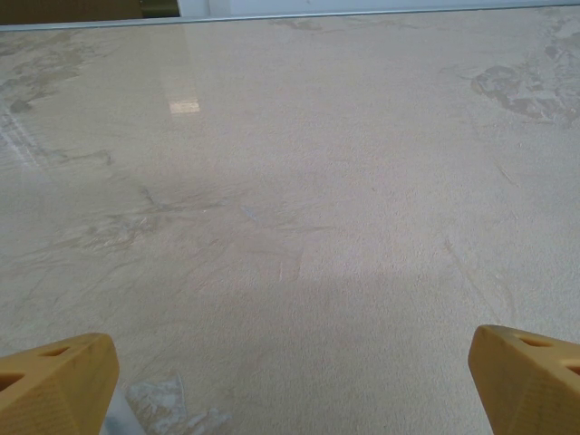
> Which is the more faraway one, the spot at pixel (150, 116) or the spot at pixel (546, 218)?
The spot at pixel (150, 116).
> what is distance of the spot at pixel (79, 275) to the camera
17.9 cm.
> distance the spot at pixel (291, 218) and the spot at pixel (150, 116)
14.1 cm.
